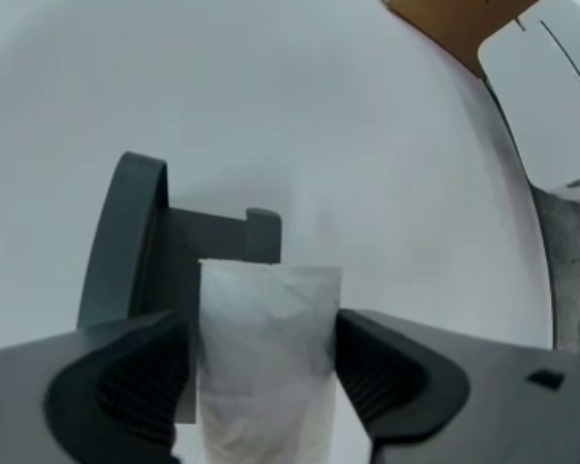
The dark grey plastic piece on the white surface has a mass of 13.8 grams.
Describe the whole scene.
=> A gripper with two black ribbed pads holds a white, papery-looking object above a smooth white surface. Behind it is a dark grey plastic piece with a tall curved side and a shorter upright tab. At the upper right, part of a brown item and a white panel show near the curved edge of the surface.
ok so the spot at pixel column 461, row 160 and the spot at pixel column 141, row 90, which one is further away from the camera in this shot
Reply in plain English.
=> Between the spot at pixel column 461, row 160 and the spot at pixel column 141, row 90, the more distant from the lens is the spot at pixel column 461, row 160.
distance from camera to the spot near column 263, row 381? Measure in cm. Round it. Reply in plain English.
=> The distance from the camera to the spot near column 263, row 381 comes out to 9 centimetres.
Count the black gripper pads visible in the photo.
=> two
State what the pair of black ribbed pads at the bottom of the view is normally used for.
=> gripping objects
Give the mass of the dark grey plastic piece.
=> 13.8 grams
